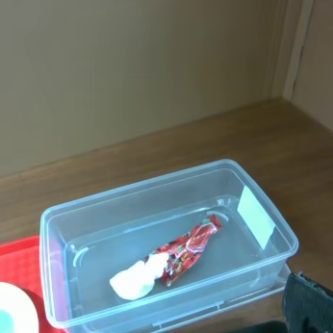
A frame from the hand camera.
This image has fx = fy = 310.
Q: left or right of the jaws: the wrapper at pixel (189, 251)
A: Right.
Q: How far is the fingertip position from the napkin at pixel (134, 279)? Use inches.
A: 14.1 in.
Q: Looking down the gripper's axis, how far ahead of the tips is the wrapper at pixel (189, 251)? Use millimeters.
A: 313 mm.
